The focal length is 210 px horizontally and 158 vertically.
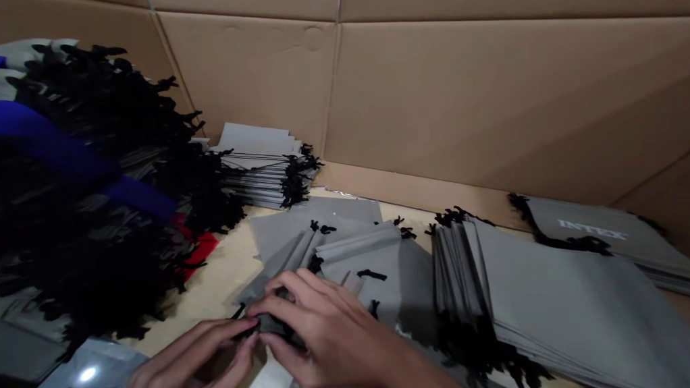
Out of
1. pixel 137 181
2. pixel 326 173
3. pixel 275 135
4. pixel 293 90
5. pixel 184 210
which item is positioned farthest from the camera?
pixel 326 173

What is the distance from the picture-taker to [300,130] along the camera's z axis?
58.2 centimetres

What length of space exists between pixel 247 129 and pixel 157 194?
0.362 metres

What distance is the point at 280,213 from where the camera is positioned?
1.498 ft

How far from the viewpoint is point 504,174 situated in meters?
0.637

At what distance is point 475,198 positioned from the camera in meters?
0.594

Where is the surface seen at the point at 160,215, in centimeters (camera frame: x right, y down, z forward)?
(-23.9, 3.9, 24.9)

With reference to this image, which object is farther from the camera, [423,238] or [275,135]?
[275,135]

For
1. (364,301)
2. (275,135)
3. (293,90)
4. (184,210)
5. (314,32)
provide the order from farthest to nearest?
1. (275,135)
2. (293,90)
3. (314,32)
4. (364,301)
5. (184,210)

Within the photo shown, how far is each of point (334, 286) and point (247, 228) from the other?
8.95 inches

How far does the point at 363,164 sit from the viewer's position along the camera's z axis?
66.3 centimetres

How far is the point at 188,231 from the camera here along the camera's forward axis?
1.019 ft

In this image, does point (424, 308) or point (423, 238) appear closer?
point (424, 308)

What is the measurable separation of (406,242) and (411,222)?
76mm

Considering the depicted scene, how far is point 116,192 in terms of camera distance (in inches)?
7.50

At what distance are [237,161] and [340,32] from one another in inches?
16.79

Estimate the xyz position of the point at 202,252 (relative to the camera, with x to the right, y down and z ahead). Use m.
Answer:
(-0.240, 0.134, 0.344)

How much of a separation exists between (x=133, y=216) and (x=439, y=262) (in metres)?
0.423

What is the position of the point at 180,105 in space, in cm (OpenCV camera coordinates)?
(-38.7, -27.9, 42.3)

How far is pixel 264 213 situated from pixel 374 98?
0.465m

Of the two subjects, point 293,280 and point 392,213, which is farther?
point 392,213

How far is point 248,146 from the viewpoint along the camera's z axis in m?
0.486

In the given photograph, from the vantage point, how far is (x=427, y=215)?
0.517m
